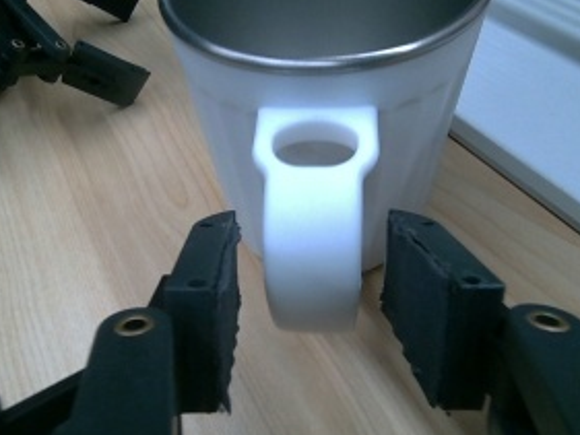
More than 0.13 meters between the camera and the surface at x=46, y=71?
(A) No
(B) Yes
(B)

